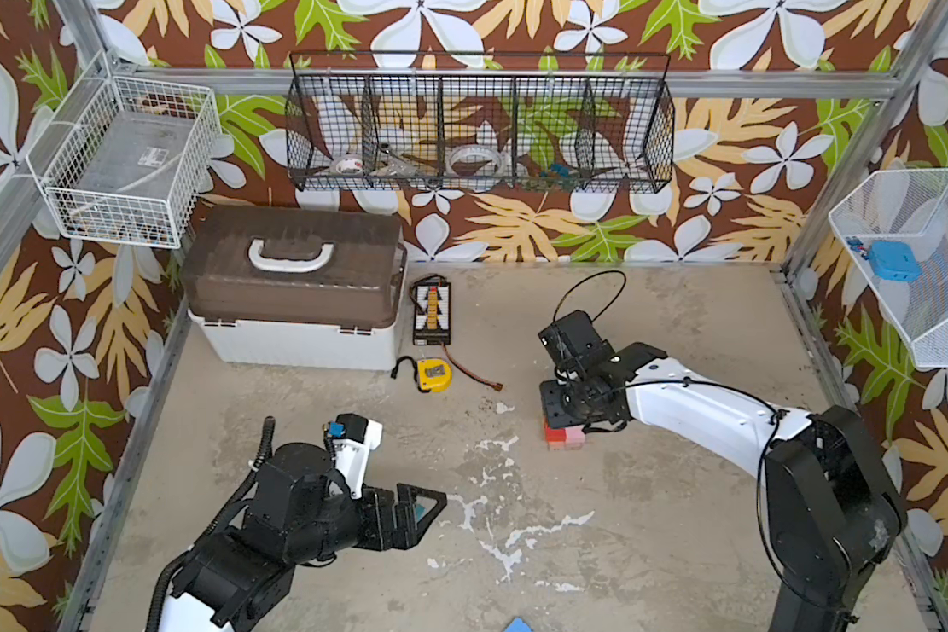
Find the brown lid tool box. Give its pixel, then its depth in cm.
(300, 309), 97.2 cm
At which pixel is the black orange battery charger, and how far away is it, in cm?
(431, 310), 114.0 cm
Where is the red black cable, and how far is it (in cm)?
(498, 386), 105.3 cm
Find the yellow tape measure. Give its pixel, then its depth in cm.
(433, 375), 103.9 cm
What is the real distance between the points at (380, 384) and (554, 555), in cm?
39.2
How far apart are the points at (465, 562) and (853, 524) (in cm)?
51.4
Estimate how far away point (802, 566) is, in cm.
51.4
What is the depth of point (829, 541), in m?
0.487
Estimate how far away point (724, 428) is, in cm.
55.4
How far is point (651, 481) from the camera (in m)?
0.949
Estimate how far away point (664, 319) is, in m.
1.148
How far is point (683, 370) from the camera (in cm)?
64.2
